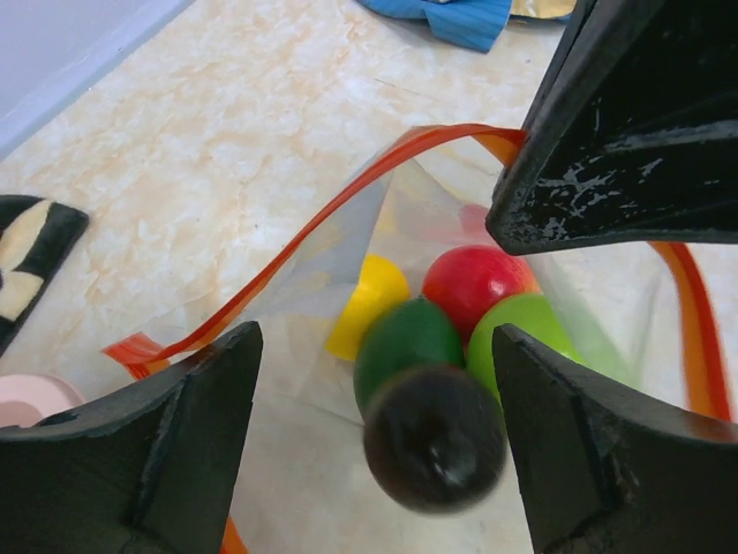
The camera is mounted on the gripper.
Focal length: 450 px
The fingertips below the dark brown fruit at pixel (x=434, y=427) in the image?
no

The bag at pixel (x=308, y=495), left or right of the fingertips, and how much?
4.6 cm to the left

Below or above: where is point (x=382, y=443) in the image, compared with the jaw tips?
below

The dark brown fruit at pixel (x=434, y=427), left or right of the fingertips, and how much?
2.2 cm to the right

